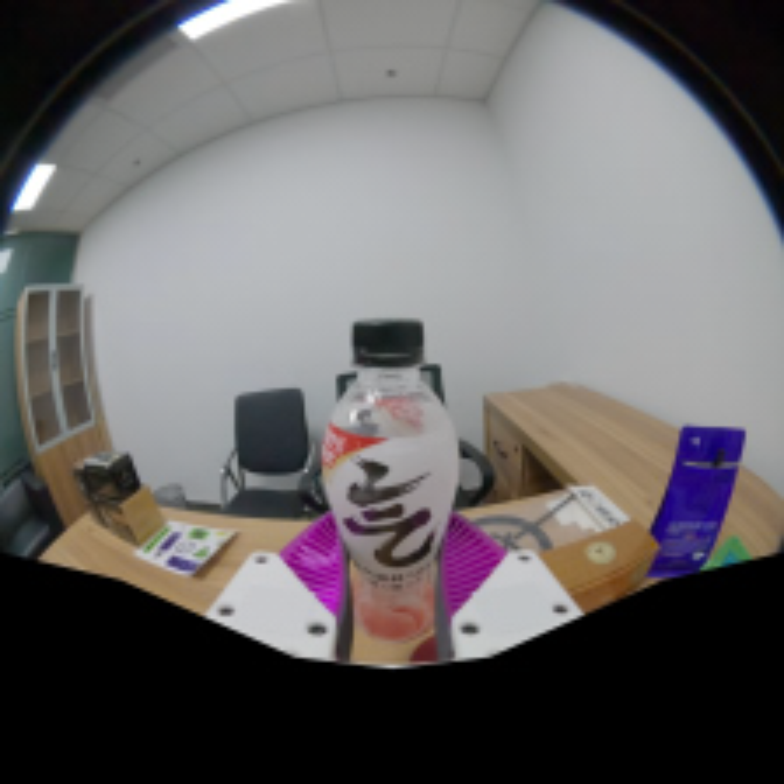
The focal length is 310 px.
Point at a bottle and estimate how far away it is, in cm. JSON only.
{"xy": [390, 453], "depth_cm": 9.6}
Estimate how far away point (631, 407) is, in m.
0.80
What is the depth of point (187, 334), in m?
1.48
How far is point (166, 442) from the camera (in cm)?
160.9
